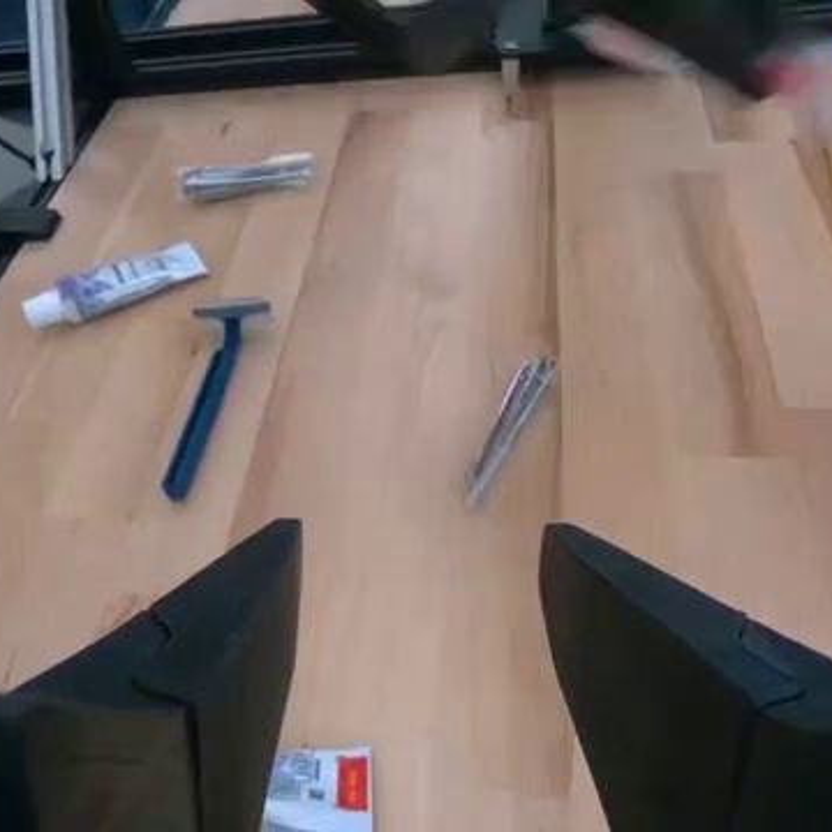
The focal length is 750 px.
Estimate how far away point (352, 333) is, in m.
0.382
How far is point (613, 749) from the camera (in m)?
0.083
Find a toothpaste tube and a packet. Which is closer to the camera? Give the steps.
Toothpaste tube: at (114, 285), depth ≈ 41.5 cm
Packet: at (320, 789), depth ≈ 24.3 cm
Compare the depths: 24.3 < 41.5
Closer to the camera: packet
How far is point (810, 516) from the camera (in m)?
0.286
